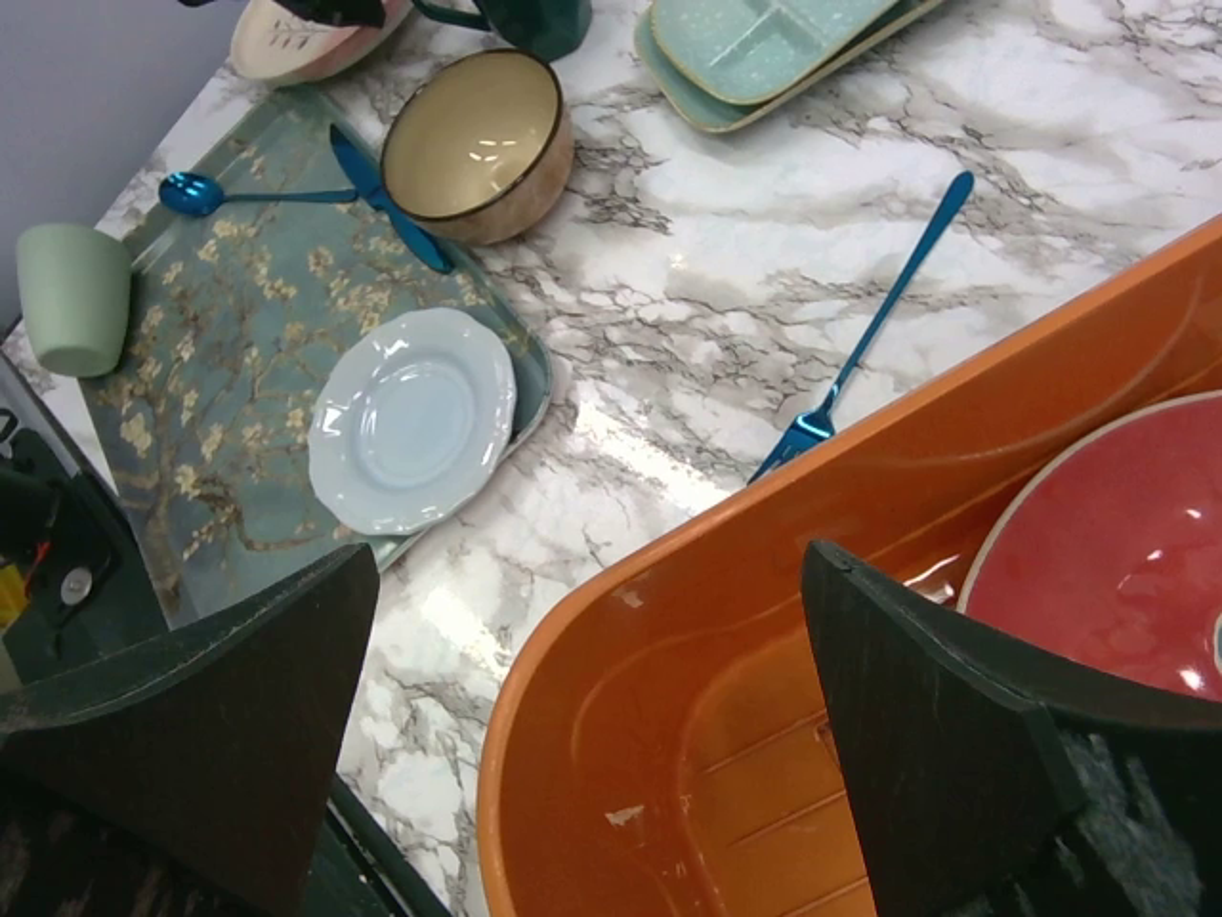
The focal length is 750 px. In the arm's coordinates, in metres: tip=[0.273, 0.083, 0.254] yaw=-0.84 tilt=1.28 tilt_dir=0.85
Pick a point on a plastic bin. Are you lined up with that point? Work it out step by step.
Plastic bin: pixel (659, 778)
Spot straight below the gripper: (771, 674)
Error right in the picture ≈ -0.045 m
Error up in the picture ≈ -0.043 m
Picture right, in the arm's axes = (cos(yaw), sin(yaw)) = (cos(-0.84), sin(-0.84)) = (0.667, -0.745)
Picture up, in the arm's axes = (-sin(yaw), cos(yaw)) = (0.745, 0.667)
Move = error right × picture right + error up × picture up = -0.045 × (0.667, -0.745) + (-0.043) × (0.745, 0.667) = (-0.062, 0.005) m
Target = tip + move = (0.273, 0.083) + (-0.062, 0.005) = (0.211, 0.088) m
Length of the move = √((-0.062)² + 0.005²) = 0.062 m
Lined up (within 0.02 m)? 0.062 ≥ 0.02, so no
